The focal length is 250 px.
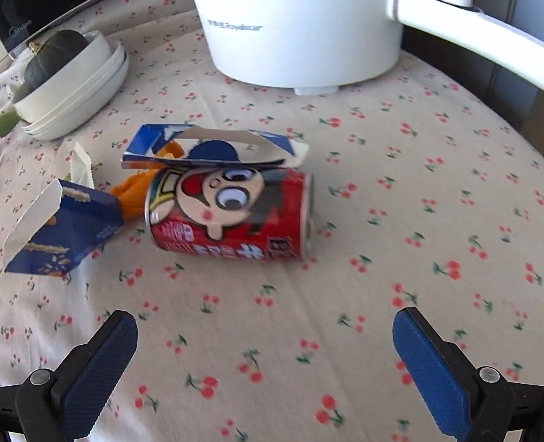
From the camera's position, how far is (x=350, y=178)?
0.668ft

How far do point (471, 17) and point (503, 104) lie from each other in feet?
0.686

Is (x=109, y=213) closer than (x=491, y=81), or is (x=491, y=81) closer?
(x=109, y=213)

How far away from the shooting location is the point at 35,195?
0.868 ft

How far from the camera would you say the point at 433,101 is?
23.1 centimetres

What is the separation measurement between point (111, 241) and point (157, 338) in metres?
0.092

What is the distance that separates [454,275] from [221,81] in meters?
0.300

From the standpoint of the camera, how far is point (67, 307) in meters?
0.186

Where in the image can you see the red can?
(230, 213)

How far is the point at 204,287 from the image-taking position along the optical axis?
178 millimetres

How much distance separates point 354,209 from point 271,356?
108mm

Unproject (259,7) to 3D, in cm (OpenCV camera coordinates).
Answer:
(-1.0, -17.2, 19.1)

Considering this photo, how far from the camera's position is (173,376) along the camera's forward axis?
0.148 m

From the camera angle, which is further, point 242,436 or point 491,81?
point 491,81

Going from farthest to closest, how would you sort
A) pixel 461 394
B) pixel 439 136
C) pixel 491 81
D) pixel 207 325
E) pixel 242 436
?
pixel 491 81 → pixel 439 136 → pixel 207 325 → pixel 242 436 → pixel 461 394

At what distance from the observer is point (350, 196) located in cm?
19.7

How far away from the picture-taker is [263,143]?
155 millimetres

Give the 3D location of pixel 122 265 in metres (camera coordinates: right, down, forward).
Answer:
(-0.110, 0.033, 0.195)

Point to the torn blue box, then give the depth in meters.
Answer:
(65, 225), 0.148 meters
